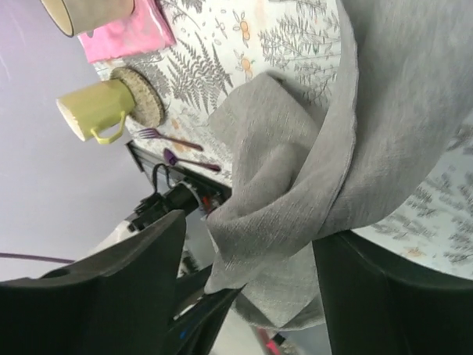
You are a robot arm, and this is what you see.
- The cloth located at 421,46 sideways from the fingers: how far (centimetres)?
= 7.5 right
- From the fingertips, how far forward (along the gripper axis) is the cloth located at 421,46 (centimetres)? Number only.
= 4.7
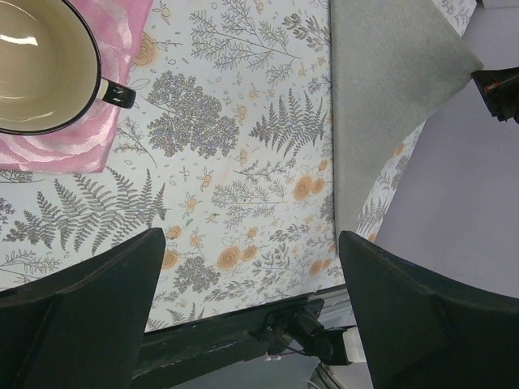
- The cloth located at 78,149 sideways from the fingers: how far (centimetres)?
= 15.5 left
- From the fingertips, how far forward (along the gripper axis) is the cloth located at 78,149 (centimetres)? Number only.
= 13.0
